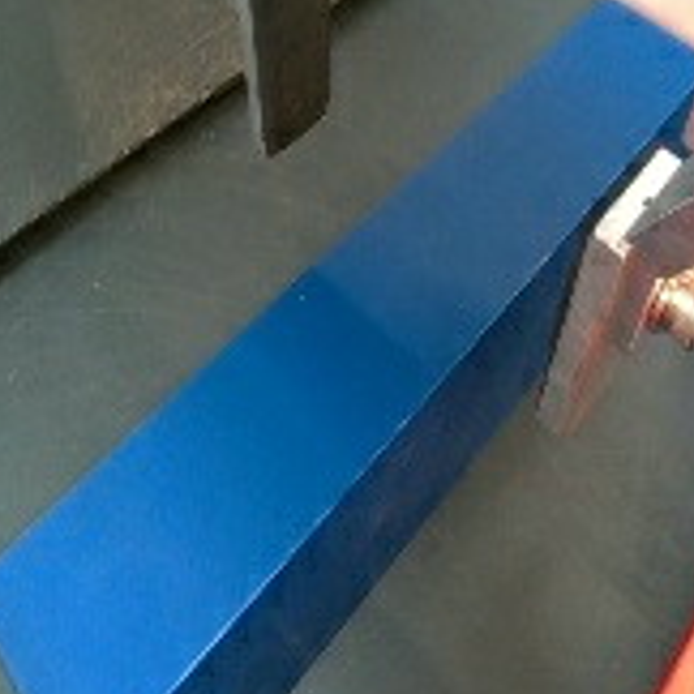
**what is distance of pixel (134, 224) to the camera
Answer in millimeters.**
214mm

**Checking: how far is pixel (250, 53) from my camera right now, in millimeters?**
169mm

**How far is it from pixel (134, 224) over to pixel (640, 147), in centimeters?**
14.8cm

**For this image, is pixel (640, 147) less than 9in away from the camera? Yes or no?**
yes

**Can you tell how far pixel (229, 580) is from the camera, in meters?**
0.112m

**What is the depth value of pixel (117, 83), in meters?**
0.218m

